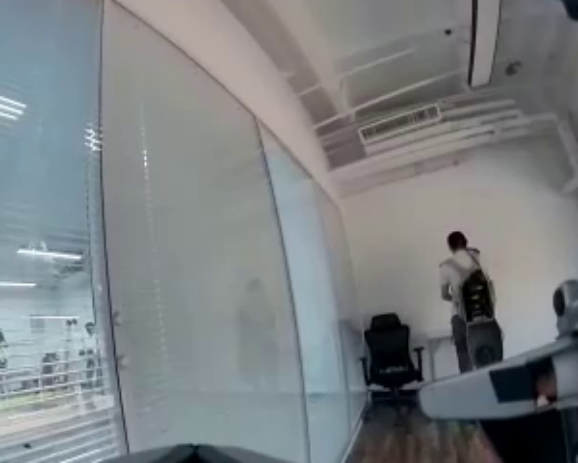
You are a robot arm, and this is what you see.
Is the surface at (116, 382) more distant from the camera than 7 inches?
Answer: yep
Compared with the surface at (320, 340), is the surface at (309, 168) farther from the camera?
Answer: yep
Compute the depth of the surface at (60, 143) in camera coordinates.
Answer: approximately 19.3 inches
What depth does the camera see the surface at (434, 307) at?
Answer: approximately 112.2 inches
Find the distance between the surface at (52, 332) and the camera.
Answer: approximately 13.9 inches
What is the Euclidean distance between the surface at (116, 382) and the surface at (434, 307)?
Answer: approximately 119.2 inches
